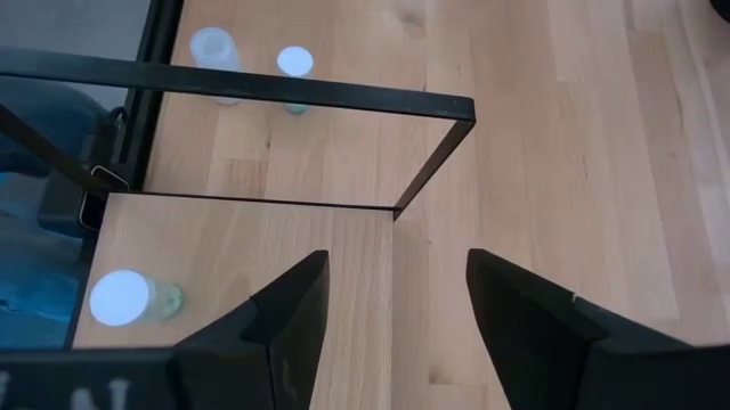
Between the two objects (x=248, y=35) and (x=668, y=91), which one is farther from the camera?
(x=668, y=91)

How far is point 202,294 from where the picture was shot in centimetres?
24.1

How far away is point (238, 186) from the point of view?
0.311 metres

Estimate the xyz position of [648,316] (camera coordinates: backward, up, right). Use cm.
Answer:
(-33.1, -10.2, 25.8)

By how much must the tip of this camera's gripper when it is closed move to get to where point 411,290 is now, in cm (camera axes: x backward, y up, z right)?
(-19.9, -5.4, 2.9)

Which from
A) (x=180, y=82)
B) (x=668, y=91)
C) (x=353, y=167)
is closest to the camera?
(x=180, y=82)

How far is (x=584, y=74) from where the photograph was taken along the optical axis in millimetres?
393

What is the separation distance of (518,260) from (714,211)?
0.745 feet

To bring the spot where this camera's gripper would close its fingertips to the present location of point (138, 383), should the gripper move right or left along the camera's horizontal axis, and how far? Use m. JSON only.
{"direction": "left", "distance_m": 0.032}

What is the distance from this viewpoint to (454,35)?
1.256 ft

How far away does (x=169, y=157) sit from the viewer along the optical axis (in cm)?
30.9

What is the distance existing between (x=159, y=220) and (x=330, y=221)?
0.116m

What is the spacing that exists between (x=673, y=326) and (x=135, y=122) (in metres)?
0.508

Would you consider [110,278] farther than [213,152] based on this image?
No

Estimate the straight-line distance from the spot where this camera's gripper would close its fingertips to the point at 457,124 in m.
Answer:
0.075

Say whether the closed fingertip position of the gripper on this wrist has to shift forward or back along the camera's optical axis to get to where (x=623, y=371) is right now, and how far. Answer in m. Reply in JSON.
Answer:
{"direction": "back", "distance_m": 0.057}

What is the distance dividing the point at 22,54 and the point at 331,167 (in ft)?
0.719

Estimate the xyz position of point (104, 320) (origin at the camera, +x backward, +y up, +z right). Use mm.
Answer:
(-173, -55, -123)

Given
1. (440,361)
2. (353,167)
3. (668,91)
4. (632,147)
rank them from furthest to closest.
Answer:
(668,91) → (632,147) → (353,167) → (440,361)

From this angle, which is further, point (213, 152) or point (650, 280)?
point (650, 280)

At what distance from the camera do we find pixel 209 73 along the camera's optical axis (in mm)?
135

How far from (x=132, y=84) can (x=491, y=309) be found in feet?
0.454

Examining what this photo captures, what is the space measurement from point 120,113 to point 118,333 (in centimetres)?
18.0

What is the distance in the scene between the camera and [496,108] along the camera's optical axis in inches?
14.44

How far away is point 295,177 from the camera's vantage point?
0.320 m

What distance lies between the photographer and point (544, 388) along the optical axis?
0.228ft

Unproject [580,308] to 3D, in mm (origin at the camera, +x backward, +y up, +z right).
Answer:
(-71, -20, 42)
